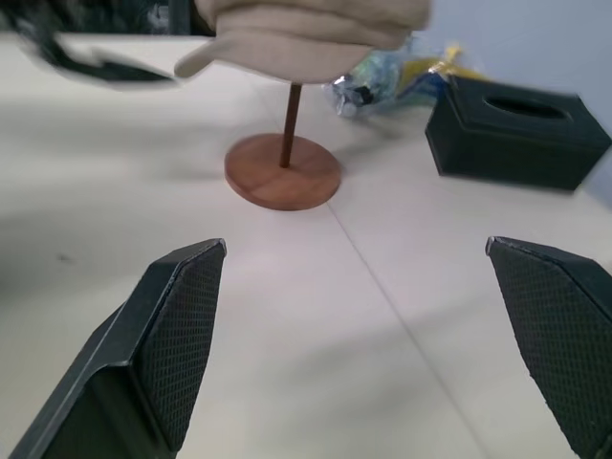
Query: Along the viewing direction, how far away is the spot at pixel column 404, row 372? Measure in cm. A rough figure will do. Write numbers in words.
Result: Thirty centimetres
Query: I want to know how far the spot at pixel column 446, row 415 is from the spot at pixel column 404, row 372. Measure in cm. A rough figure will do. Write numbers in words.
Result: Four centimetres
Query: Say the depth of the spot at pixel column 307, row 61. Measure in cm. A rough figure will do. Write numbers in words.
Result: Thirty-three centimetres
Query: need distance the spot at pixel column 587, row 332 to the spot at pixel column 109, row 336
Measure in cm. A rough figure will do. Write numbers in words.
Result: Eight centimetres
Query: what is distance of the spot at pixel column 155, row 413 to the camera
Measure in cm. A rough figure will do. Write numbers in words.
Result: Six centimetres
